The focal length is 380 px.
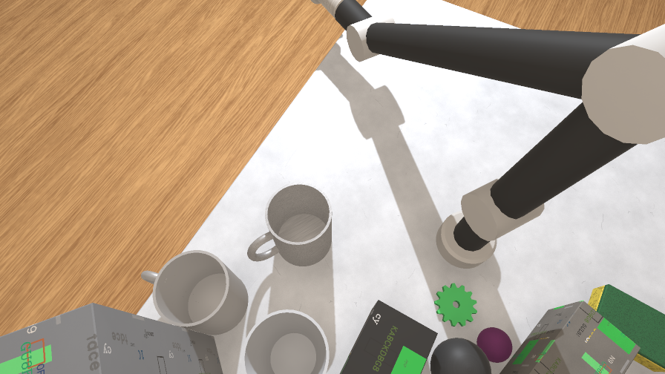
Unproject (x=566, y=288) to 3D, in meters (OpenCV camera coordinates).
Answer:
(0.313, 0.135, 0.514)

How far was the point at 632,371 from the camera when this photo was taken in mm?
472

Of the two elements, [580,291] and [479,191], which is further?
[580,291]

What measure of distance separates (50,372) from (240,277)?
11.80 inches

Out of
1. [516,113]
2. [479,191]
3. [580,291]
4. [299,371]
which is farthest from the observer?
[516,113]

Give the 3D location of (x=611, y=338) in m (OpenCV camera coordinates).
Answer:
(0.300, 0.163, 0.414)

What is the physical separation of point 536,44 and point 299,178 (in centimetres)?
37.4

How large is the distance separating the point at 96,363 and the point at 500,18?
6.363ft

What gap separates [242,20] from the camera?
5.600 feet

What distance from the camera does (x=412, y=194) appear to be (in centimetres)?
57.2

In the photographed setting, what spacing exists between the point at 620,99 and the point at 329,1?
49.3 centimetres

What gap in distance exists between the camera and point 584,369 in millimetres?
401

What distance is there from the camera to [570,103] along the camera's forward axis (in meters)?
0.645

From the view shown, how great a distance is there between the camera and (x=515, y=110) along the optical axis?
0.638m

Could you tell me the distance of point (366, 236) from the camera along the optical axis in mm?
544

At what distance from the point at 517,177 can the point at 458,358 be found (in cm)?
21.2

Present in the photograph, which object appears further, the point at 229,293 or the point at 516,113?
the point at 516,113

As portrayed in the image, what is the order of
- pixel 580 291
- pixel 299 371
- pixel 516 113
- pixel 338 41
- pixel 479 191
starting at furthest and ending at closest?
pixel 338 41, pixel 516 113, pixel 580 291, pixel 299 371, pixel 479 191

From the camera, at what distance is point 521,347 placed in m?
0.476

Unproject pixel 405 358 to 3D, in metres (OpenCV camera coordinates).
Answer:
(0.077, 0.181, 0.407)

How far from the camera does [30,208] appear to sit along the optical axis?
4.327 ft

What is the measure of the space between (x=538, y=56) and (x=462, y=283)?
1.083 feet
